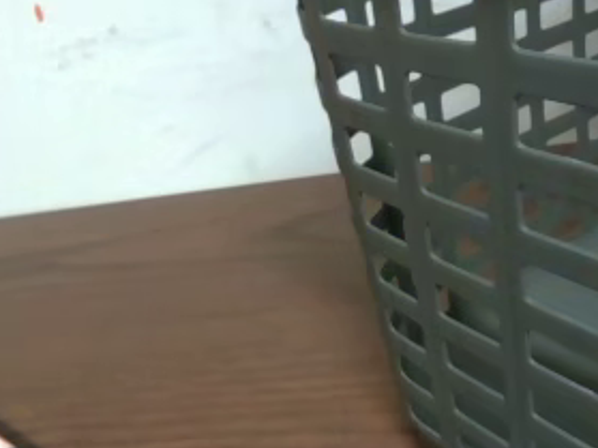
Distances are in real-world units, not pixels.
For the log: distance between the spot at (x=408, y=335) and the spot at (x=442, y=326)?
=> I get 0.033 m.
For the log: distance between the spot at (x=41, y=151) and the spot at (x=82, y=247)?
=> I get 0.109 m.
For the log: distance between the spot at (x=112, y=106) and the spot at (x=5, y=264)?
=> I get 0.159 m.
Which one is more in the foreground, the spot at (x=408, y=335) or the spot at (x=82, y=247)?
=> The closer one is the spot at (x=408, y=335).
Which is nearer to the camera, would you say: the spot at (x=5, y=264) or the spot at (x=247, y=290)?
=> The spot at (x=247, y=290) is closest.
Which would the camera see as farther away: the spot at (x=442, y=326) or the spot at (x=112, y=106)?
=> That's the spot at (x=112, y=106).
